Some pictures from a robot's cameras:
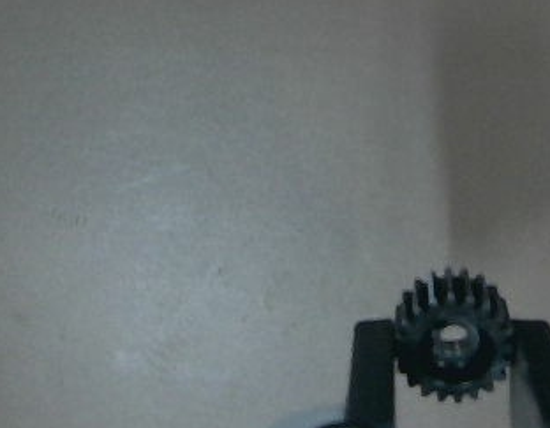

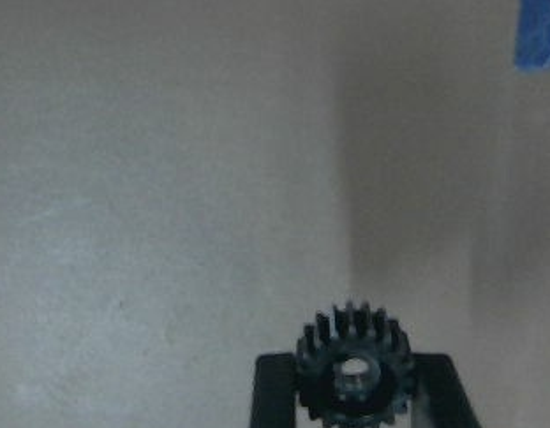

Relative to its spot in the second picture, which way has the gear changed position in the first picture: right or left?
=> Right.
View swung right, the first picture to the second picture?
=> Yes.
